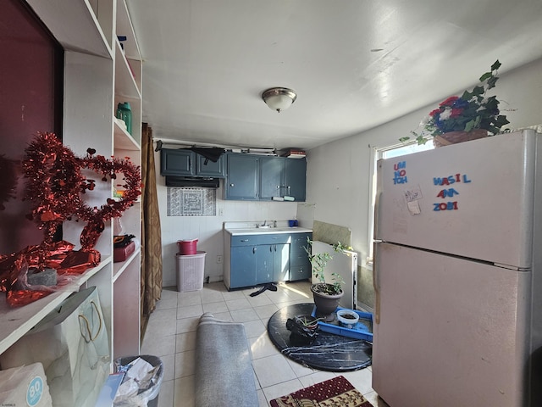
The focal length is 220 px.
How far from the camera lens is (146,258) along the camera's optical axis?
2445 millimetres

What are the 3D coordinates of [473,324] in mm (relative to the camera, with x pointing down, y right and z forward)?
(553, 930, 1021)

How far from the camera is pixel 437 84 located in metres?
1.67

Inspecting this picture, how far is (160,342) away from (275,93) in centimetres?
249

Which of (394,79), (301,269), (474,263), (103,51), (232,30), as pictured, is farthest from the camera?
(301,269)

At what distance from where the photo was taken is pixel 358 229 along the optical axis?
2.88 m

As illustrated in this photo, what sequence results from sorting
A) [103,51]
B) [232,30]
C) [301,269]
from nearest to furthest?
[103,51]
[232,30]
[301,269]

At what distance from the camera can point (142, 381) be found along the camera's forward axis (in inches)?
53.9

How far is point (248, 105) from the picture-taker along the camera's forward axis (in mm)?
2150

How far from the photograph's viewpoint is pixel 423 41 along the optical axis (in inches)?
49.1

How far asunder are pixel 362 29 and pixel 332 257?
252 cm

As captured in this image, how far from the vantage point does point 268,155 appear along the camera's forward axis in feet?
12.4

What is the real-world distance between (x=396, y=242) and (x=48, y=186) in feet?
5.33

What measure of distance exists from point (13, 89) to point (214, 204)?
3123mm

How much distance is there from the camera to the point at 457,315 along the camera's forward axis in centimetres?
108

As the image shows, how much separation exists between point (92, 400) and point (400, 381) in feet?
5.13

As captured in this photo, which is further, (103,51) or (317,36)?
(317,36)

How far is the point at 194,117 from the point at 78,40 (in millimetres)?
1760

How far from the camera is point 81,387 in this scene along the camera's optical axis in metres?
0.63

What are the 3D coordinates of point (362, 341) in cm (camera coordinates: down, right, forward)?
(133, 88, 216)

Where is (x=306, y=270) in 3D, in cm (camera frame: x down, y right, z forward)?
(112, 59, 376)

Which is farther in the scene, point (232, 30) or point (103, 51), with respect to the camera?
point (232, 30)

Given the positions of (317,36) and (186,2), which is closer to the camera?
(186,2)
